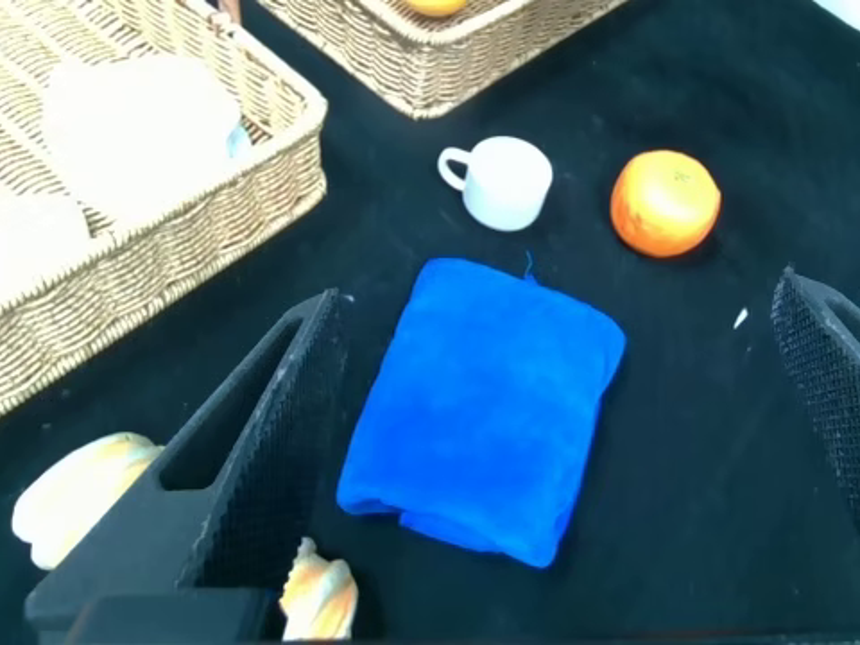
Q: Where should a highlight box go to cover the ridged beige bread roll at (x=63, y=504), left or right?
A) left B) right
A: A
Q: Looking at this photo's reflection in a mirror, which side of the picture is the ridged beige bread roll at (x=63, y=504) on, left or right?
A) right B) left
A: A
